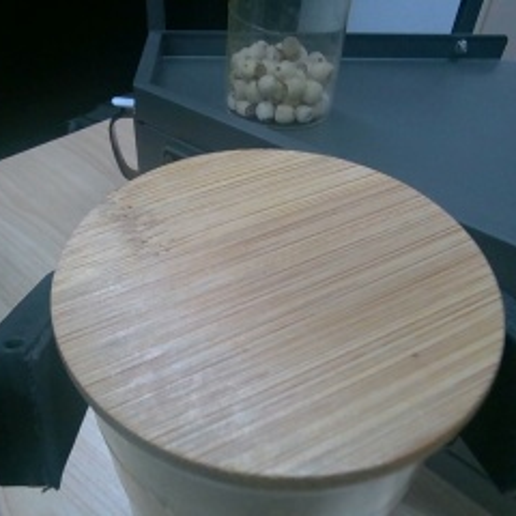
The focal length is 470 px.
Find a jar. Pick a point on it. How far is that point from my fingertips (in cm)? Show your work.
Where the fingertips would meet: at (253, 285), depth ≈ 11.2 cm
Jar: at (276, 323), depth ≈ 6.8 cm
Forward = object depth − fingertip depth = 6.8 − 11.2 = -4.4 cm
Right of the fingertips ≈ 0.0 cm
Down from the fingertips ≈ 0.3 cm
Straight-line distance = √(forward² + right² + down²) = √((-4.4)² + 0.0² + 0.3²) = 4.4 cm
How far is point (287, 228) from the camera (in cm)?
8.3
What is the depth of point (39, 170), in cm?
44.4
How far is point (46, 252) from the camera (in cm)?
34.9
